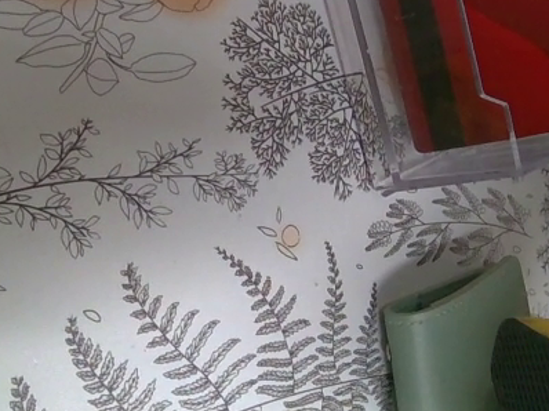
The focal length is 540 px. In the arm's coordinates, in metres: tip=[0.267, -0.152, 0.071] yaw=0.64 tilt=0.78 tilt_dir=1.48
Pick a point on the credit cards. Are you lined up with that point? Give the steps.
Credit cards: pixel (495, 10)
Where the gripper would land, going straight down: (112, 298)
Gap right in the image ≈ 0.110 m
Gap up in the image ≈ 0.085 m
Image right, in the arm's axes = (cos(yaw), sin(yaw)) = (cos(0.64), sin(0.64)) = (0.802, 0.597)
Image up, in the arm's axes = (-sin(yaw), cos(yaw)) = (-0.597, 0.802)
Move = gap right × image right + gap up × image up = 0.110 × (0.802, 0.597) + 0.085 × (-0.597, 0.802) = (0.037, 0.134) m
Target = tip + move = (0.267, -0.152) + (0.037, 0.134) = (0.304, -0.018) m
Distance to move = √(0.037² + 0.134²) = 0.139 m
Lined up (within 0.02 m)? 0.139 ≥ 0.02, so no
